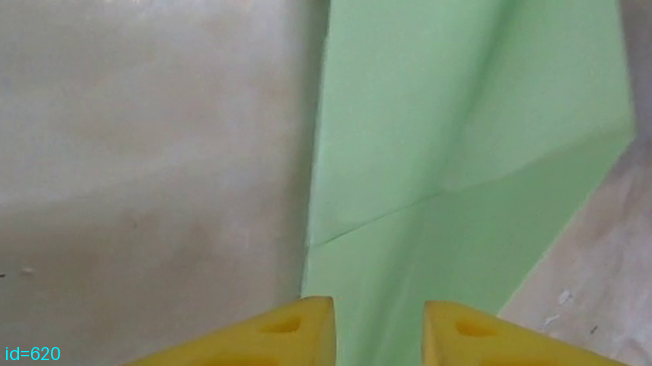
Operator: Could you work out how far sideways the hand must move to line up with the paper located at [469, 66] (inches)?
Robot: right 0.9 inches
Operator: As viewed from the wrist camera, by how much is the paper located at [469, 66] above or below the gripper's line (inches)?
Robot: up 0.9 inches
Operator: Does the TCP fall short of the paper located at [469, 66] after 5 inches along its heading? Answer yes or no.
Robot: no
